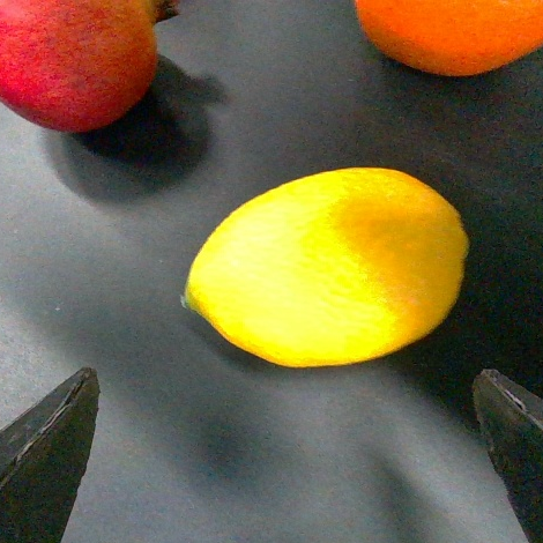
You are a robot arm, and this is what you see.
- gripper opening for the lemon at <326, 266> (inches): 2.1
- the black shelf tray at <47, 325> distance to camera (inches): 7.4
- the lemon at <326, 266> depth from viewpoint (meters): 0.120
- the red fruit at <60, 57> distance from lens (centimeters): 16.2
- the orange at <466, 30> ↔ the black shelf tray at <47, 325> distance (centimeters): 19.0
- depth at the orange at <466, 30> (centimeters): 15.6
